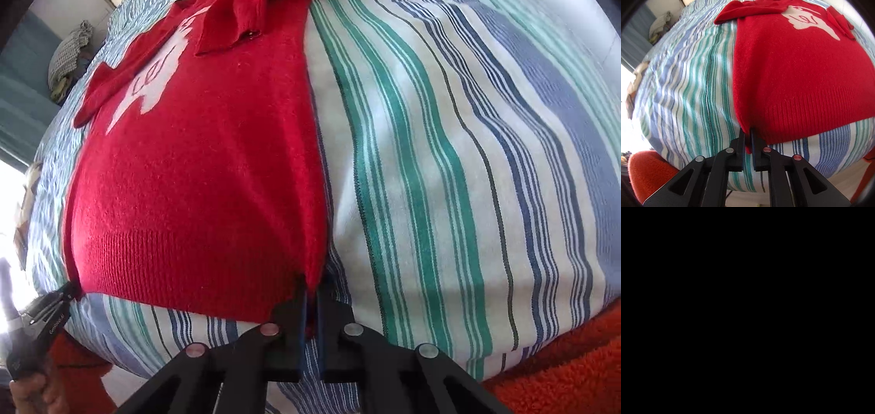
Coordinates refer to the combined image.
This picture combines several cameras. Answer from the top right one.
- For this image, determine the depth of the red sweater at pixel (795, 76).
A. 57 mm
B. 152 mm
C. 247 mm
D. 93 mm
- D. 93 mm
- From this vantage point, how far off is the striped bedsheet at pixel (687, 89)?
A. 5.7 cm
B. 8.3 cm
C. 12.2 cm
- C. 12.2 cm
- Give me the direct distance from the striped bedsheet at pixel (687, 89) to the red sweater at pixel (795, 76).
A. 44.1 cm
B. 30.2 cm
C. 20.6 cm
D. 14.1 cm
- D. 14.1 cm
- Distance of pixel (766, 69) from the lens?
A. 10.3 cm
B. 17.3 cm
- A. 10.3 cm
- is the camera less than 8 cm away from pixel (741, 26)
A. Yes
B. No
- B. No
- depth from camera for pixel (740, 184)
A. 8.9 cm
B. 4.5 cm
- A. 8.9 cm
